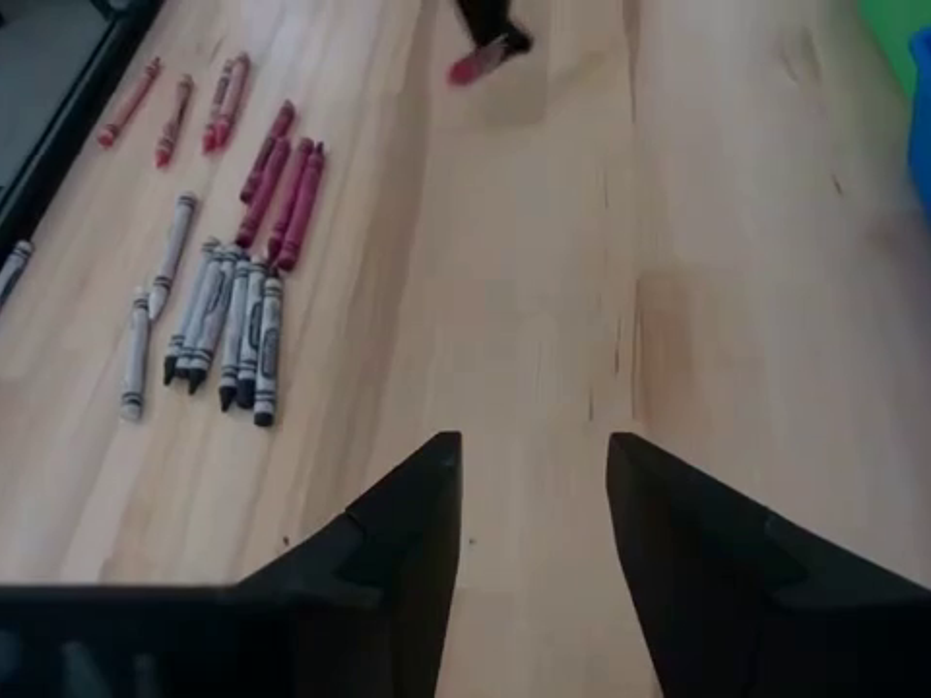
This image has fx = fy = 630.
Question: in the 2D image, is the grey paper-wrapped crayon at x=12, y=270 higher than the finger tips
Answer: yep

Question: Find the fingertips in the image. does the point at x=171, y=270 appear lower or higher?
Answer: higher

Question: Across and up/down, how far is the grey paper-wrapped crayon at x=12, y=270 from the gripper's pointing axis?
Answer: left 30.8 cm, then down 2.7 cm

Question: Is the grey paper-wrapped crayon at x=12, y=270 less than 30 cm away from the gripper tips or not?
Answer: nope

